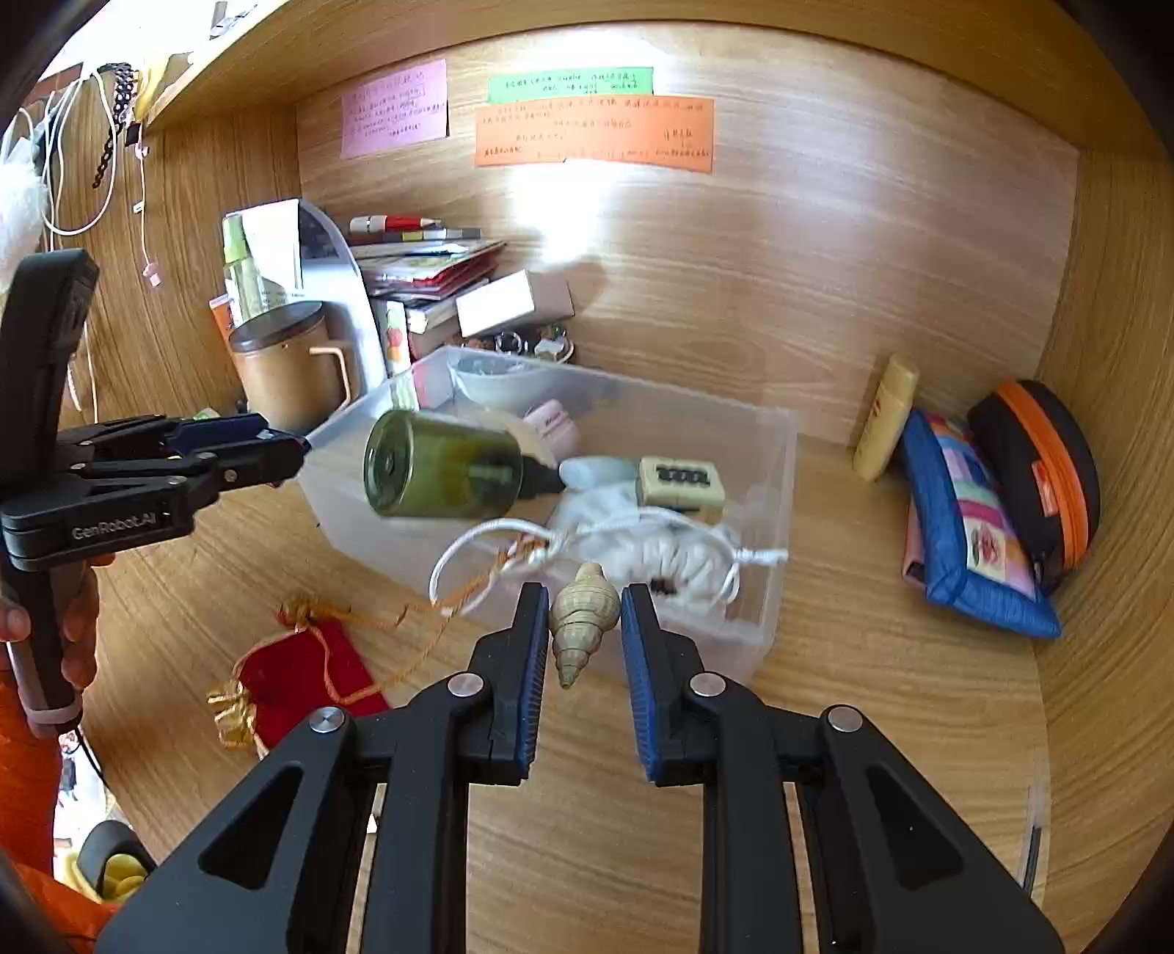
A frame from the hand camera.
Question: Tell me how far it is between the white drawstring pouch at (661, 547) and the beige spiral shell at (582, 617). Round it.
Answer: 2 inches

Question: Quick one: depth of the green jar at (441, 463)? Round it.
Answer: 6 inches

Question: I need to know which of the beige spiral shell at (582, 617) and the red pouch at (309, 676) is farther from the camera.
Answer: the red pouch

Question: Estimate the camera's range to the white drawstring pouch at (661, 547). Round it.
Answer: 6 inches

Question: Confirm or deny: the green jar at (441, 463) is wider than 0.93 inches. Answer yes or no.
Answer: yes

